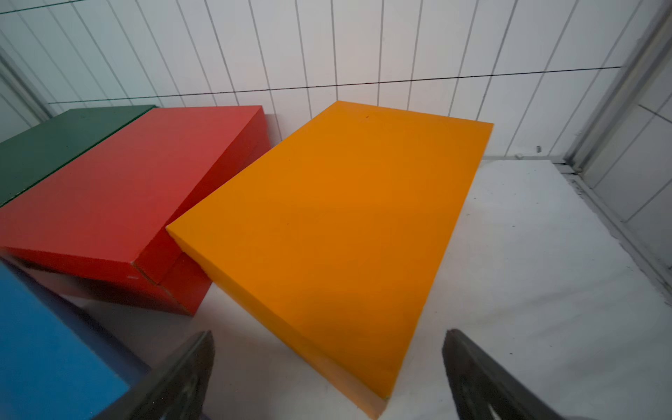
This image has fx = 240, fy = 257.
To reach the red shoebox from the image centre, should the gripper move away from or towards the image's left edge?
towards
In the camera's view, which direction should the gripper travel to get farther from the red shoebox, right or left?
right
